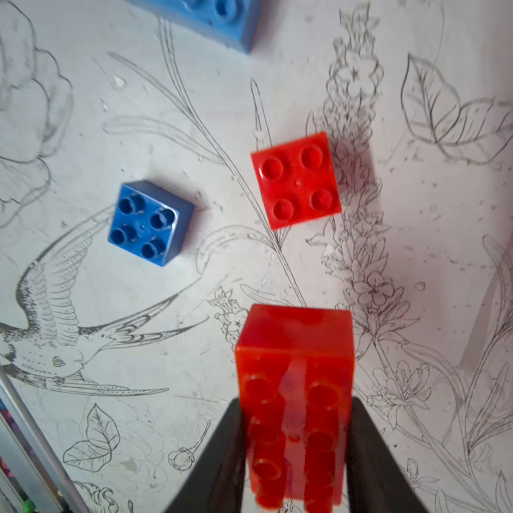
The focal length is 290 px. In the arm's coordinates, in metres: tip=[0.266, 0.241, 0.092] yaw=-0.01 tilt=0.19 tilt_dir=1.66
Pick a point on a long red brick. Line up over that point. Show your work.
Long red brick: pixel (293, 351)
Where the gripper would land: (296, 416)
Gap right in the picture ≈ -0.001 m
Gap up in the picture ≈ 0.031 m
Picture right, in the arm's axes = (cos(yaw), sin(yaw)) = (cos(-0.01), sin(-0.01)) = (1.000, -0.010)
Picture up, in the arm's axes = (-sin(yaw), cos(yaw)) = (0.010, 1.000)
Move = gap right × picture right + gap up × picture up = -0.001 × (1.000, -0.010) + 0.031 × (0.010, 1.000) = (-0.001, 0.031) m
Target = tip + move = (0.266, 0.241) + (-0.001, 0.031) = (0.265, 0.272) m
Length of the move = √((-0.001)² + 0.031²) = 0.031 m
Lined up before moving (within 0.02 m)? 0.031 ≥ 0.02, so no
